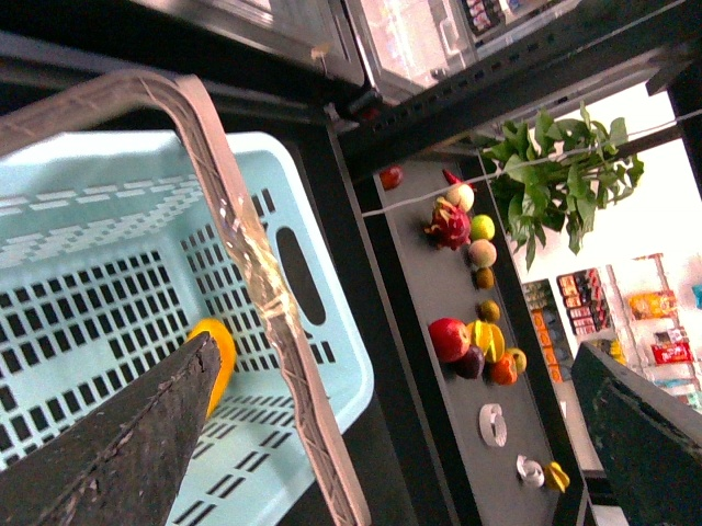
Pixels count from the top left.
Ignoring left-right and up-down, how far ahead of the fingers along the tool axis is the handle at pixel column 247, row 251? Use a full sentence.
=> The along-axis distance from the fingertips to the handle at pixel column 247, row 251 works out to 10.4 cm.
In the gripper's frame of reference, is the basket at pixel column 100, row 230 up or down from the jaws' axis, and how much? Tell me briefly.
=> You'd move 10.6 cm down.
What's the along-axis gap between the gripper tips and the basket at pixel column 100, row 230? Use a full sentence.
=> For the fingertips to be even with the basket at pixel column 100, row 230, the arm must advance 29.1 cm.
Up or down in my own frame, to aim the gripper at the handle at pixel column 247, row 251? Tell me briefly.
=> Move the gripper down.
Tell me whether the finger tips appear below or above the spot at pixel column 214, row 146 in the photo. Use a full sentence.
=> In the photo, the finger tips are below the spot at pixel column 214, row 146.
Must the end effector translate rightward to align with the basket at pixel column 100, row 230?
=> Nope.
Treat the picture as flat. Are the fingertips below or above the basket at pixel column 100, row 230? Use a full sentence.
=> In the picture, the fingertips are below the basket at pixel column 100, row 230.
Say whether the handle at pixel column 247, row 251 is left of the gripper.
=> Yep.
